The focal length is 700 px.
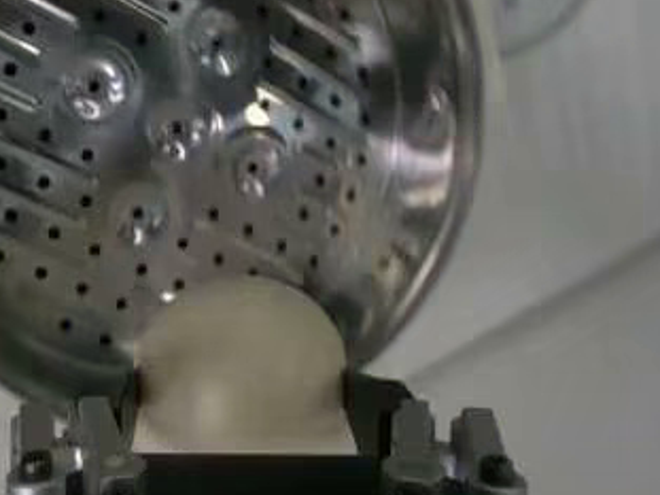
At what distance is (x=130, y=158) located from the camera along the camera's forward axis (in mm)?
366

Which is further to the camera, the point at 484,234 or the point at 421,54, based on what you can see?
the point at 484,234

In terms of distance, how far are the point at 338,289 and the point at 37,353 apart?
177 millimetres

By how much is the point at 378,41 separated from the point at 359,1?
26 millimetres

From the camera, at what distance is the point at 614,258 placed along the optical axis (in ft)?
2.530

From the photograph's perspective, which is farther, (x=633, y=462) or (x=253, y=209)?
(x=633, y=462)

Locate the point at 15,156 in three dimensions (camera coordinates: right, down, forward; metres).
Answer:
(-0.162, -0.047, 0.338)

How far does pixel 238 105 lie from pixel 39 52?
0.112 metres

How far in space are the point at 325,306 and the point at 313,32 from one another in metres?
0.160

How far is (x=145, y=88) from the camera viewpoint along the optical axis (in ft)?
1.178

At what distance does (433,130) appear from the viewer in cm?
40.4

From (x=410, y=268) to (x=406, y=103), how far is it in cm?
10.1

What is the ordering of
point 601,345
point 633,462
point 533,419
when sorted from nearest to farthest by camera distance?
point 633,462 < point 533,419 < point 601,345

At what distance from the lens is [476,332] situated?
2.332ft

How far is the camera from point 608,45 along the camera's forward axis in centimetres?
69.7

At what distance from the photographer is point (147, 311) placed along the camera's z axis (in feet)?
1.282

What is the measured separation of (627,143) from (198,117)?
0.512m

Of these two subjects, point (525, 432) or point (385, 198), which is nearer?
point (385, 198)

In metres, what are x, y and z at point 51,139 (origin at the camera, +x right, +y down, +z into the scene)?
(-0.145, -0.057, 0.344)

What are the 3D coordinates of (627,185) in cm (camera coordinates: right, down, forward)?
(29.2, -6.3, 75.4)

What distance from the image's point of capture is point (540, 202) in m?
0.707

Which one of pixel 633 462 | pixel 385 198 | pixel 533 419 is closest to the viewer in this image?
pixel 385 198

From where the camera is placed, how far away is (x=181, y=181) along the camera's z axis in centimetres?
38.1
